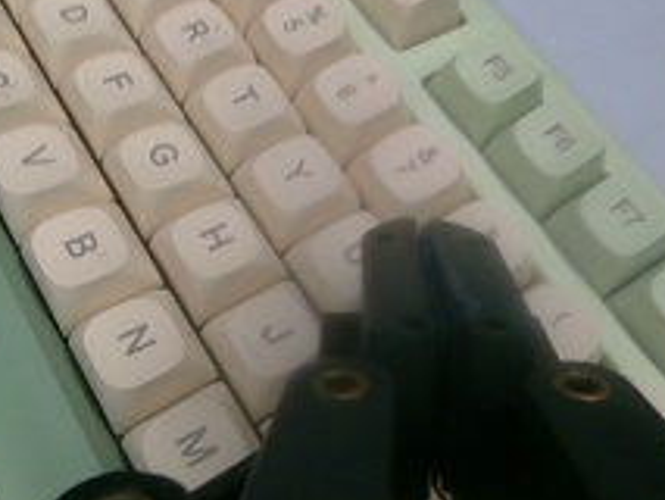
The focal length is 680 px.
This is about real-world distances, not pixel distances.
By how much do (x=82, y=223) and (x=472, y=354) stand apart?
0.07 m

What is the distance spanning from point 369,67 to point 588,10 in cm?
11.1

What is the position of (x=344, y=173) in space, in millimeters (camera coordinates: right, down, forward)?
(3, -14, 127)

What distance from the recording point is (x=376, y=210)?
0.403ft

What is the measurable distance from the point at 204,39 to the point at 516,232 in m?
0.07

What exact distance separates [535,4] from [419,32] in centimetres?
7.9

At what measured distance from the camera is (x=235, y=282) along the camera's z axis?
0.11m

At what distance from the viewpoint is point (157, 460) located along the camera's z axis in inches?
3.82

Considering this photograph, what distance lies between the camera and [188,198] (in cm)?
11.8

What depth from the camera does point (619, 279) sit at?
0.387 ft

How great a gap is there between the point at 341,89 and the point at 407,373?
69 mm

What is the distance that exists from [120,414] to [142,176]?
0.04 metres

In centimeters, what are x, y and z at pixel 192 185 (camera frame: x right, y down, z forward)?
(-2.4, -1.1, 11.9)

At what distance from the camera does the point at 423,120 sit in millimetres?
135

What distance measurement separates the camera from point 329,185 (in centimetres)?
12.1

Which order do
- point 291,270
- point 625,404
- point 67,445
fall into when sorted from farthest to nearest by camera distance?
point 291,270 > point 67,445 > point 625,404

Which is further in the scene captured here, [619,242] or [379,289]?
[619,242]

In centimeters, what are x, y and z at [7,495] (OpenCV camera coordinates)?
(-4.4, 3.4, 9.4)

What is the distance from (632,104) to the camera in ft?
0.62

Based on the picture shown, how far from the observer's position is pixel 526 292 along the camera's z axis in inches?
4.31

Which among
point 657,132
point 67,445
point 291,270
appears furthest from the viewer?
point 657,132

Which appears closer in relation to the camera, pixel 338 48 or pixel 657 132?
pixel 338 48

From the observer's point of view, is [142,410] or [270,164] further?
[270,164]
